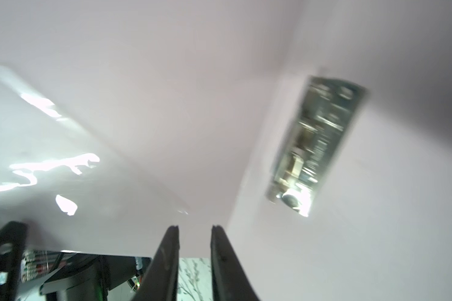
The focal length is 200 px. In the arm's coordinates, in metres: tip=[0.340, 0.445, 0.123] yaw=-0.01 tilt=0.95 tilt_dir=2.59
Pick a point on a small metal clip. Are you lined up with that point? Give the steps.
Small metal clip: pixel (332, 100)
Where the gripper would land if lowered straight down: (295, 185)
Gap right in the picture ≈ 0.024 m
Gap up in the picture ≈ 0.061 m
Picture right, in the arm's axes = (cos(yaw), sin(yaw)) = (cos(-0.01), sin(-0.01)) = (1.000, -0.010)
Picture up, in the arm's axes = (-sin(yaw), cos(yaw)) = (0.010, 1.000)
Move = gap right × picture right + gap up × picture up = 0.024 × (1.000, -0.010) + 0.061 × (0.010, 1.000) = (0.025, 0.061) m
Goal = tip + move = (0.340, 0.445) + (0.025, 0.061) = (0.365, 0.506) m
Length of the move = √(0.025² + 0.061²) = 0.066 m
Lined up (within 0.02 m)? 0.066 ≥ 0.02, so no
